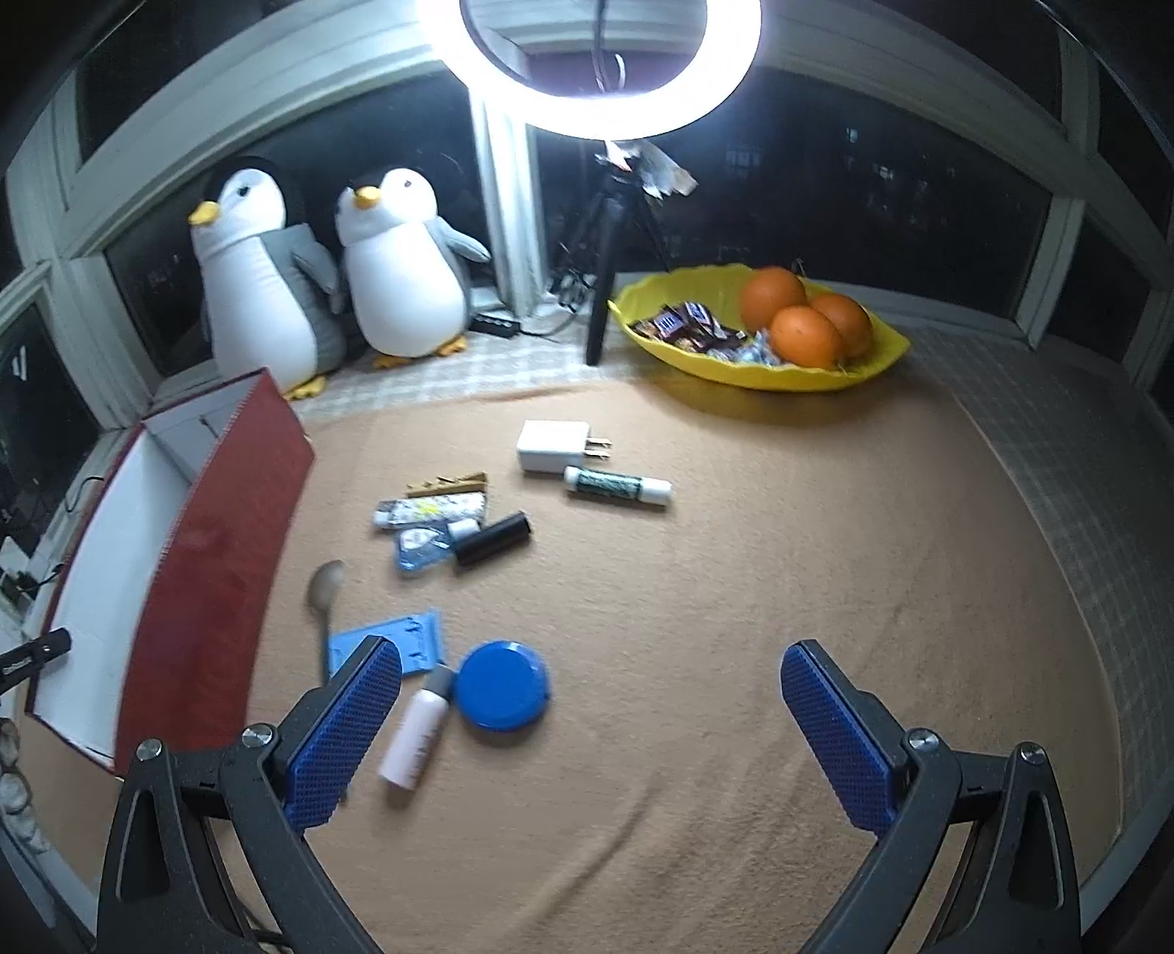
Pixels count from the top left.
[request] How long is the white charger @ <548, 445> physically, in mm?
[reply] 71 millimetres
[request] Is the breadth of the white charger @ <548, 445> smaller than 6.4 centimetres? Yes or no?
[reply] yes
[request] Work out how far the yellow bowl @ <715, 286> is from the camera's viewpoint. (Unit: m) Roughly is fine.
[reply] 0.45 metres
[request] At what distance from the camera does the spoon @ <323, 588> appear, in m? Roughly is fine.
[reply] 0.27 metres
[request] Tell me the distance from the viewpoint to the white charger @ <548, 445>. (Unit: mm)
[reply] 316 millimetres
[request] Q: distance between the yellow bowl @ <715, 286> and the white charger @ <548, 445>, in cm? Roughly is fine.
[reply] 30 centimetres
